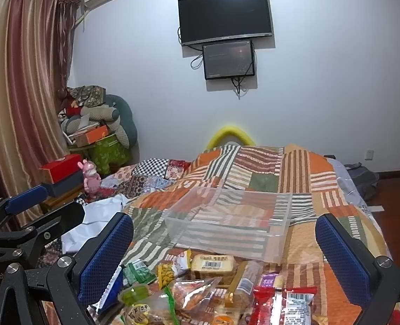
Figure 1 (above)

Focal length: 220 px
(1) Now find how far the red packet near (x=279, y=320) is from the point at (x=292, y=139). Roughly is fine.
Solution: 166 cm
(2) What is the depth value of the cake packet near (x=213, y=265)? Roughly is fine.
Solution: 34 cm
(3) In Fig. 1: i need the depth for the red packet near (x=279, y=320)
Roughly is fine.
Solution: 20 cm
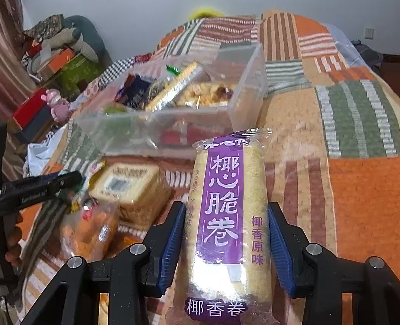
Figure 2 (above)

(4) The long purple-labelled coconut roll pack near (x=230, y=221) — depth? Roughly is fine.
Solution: 10 cm
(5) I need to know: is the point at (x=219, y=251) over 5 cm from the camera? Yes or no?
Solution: yes
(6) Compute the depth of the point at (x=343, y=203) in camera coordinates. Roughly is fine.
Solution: 15 cm
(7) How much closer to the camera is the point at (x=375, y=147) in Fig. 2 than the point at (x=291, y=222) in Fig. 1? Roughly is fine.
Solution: 30 cm
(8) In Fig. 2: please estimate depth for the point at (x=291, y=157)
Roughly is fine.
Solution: 21 cm
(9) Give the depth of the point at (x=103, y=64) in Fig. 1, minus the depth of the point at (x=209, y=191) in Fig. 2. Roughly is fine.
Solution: 176 cm
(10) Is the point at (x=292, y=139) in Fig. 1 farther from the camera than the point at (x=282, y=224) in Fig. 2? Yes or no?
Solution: yes
